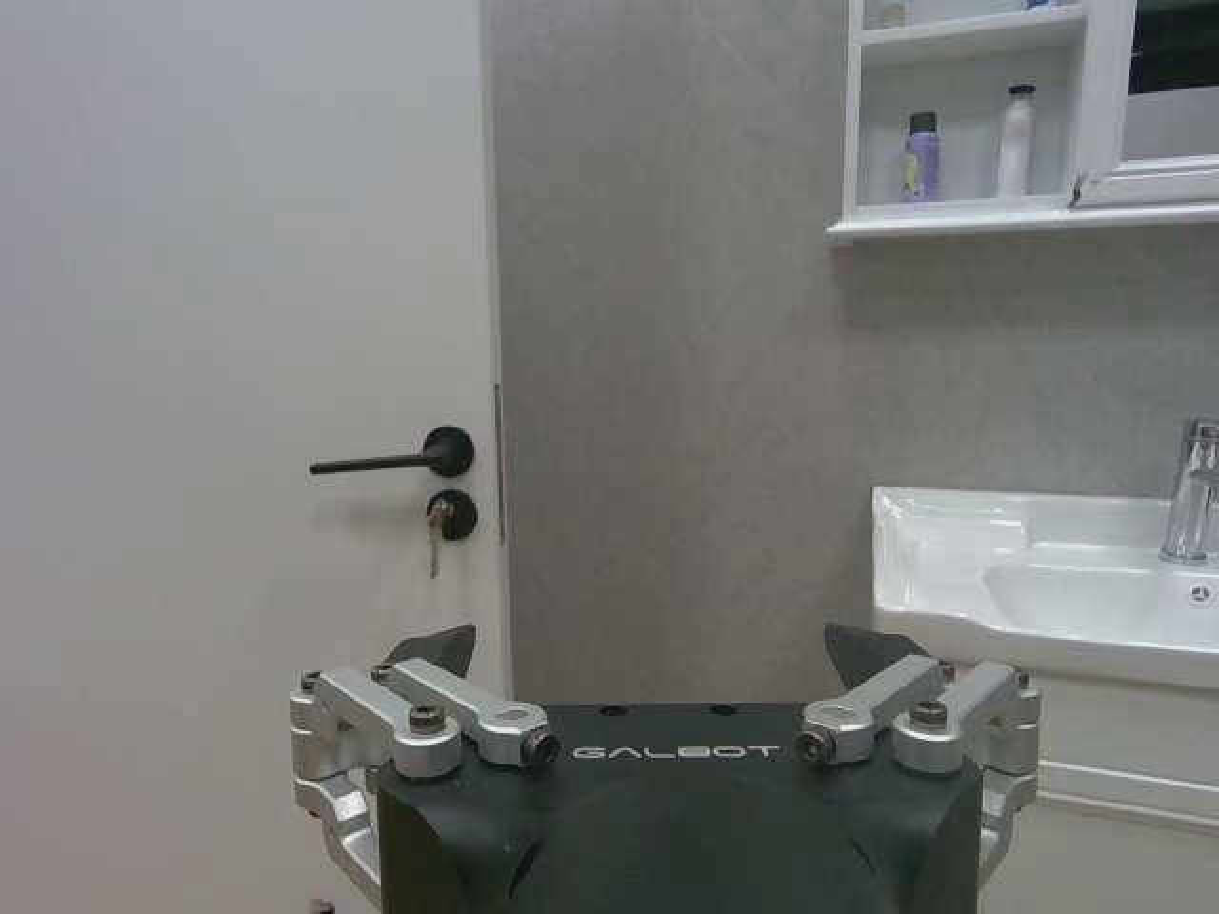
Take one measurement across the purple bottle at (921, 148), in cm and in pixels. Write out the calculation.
Physical size ≈ 11.7 cm
Endpoints: (920, 201), (923, 113)
Size in the image = sqrt((923 - 920)^2 + (201 - 113)^2) = 88 px
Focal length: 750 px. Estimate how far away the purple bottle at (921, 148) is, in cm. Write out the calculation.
Depth = focal length * physical size / size in the image = 750 * 11.7 / 88 = 99.7 cm
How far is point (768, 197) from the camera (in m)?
1.121
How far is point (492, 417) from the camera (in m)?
0.660
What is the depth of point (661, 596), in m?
1.275
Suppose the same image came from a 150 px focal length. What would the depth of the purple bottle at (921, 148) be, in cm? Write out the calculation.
Depth = focal length * physical size / size in the image = 150 * 11.7 / 88 = 19.9 cm
